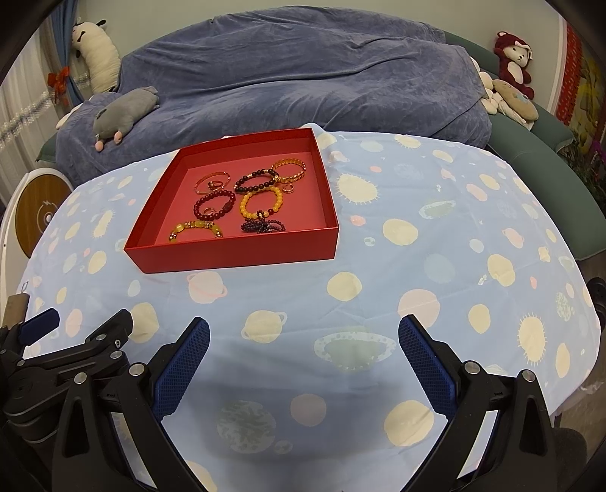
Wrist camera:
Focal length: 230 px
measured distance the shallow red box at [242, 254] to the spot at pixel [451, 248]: 249 millimeters
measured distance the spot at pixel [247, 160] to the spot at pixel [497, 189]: 487 millimeters
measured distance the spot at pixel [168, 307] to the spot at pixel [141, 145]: 924 millimeters
